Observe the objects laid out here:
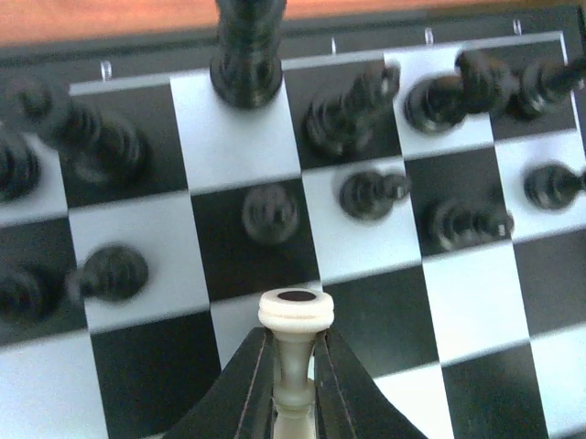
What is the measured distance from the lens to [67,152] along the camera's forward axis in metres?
0.071

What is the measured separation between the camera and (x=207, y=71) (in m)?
0.100

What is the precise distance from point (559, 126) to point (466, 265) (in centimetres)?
5.7

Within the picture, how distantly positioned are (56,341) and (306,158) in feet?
0.270

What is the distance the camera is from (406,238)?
107 millimetres

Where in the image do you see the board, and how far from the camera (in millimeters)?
(476,312), 109 millimeters

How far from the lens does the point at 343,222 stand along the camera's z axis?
0.340ft

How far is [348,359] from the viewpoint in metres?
0.073

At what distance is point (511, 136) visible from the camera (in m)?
0.114

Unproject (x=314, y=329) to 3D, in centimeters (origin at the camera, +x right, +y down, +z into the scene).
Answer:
(0.6, 2.6, 8.4)

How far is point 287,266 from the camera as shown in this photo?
101 mm

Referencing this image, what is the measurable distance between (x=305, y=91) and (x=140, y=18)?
60mm

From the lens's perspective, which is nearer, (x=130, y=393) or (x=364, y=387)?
(x=364, y=387)

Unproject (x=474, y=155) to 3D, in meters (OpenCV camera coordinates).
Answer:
(0.058, -0.020, 0.111)

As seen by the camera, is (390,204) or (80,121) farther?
(390,204)

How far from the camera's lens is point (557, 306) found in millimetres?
114

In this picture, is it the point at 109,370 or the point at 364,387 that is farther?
the point at 109,370

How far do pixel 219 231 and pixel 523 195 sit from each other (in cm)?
9.6
